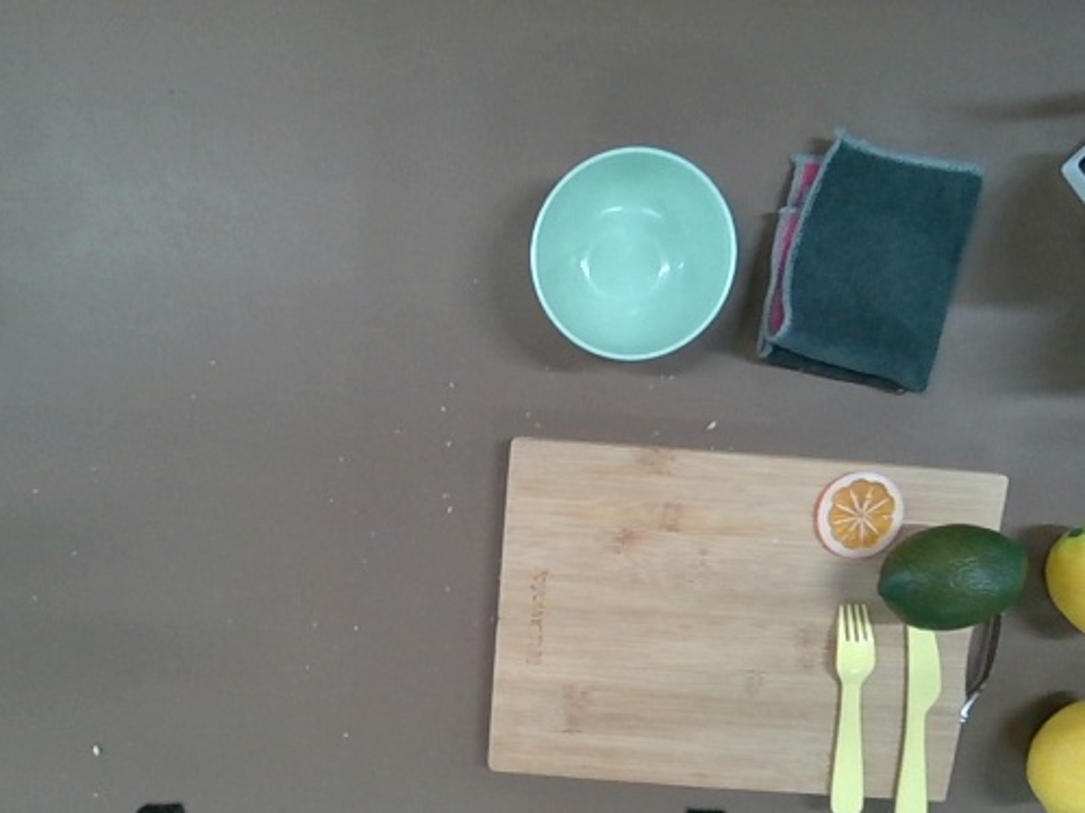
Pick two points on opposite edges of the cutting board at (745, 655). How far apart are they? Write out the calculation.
Physical size: about 23.8 cm
Edge pixels: (736, 787), (759, 455)
Size in the image = sqrt((759 - 736)^2 + (787 - 455)^2) = 333 px
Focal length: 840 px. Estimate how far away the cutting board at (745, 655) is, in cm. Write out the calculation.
Depth = focal length * physical size / size in the image = 840 * 23.8 / 333 = 60.0 cm
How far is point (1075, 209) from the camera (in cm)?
52.9
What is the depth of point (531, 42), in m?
0.520
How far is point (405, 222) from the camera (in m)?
0.543
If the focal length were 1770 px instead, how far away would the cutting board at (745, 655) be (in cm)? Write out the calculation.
Depth = focal length * physical size / size in the image = 1770 * 23.8 / 333 = 126.5 cm
